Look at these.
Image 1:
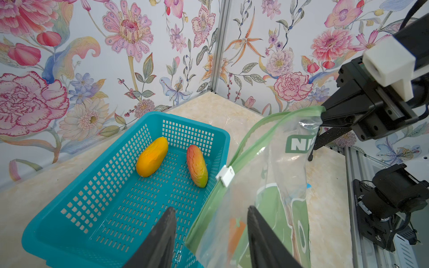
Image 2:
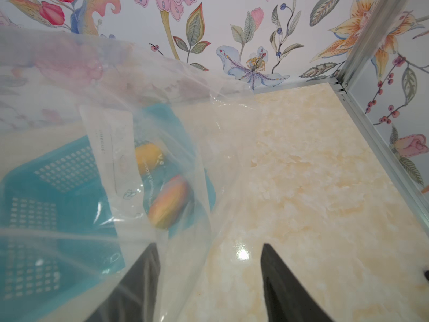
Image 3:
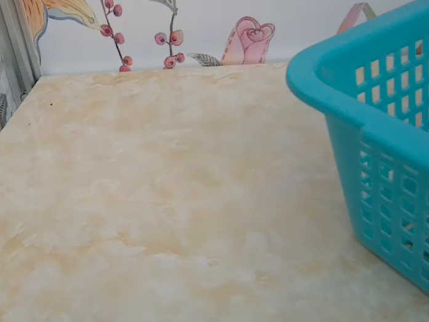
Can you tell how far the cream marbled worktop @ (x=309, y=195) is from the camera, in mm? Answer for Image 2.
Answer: Close to 385 millimetres.
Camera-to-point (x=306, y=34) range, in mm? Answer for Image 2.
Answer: That's 447 millimetres.
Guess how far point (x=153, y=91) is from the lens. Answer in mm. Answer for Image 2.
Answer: It's 499 millimetres away.
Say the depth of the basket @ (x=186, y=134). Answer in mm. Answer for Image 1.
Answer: Somewhere near 467 millimetres.
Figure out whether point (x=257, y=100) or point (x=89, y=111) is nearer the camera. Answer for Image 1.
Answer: Point (x=89, y=111) is closer to the camera.
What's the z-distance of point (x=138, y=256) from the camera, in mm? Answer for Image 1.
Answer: Its depth is about 61 millimetres.
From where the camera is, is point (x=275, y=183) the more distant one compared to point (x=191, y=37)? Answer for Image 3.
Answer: no
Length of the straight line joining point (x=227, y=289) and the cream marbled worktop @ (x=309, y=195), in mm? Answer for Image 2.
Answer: Straight line: 238 millimetres.
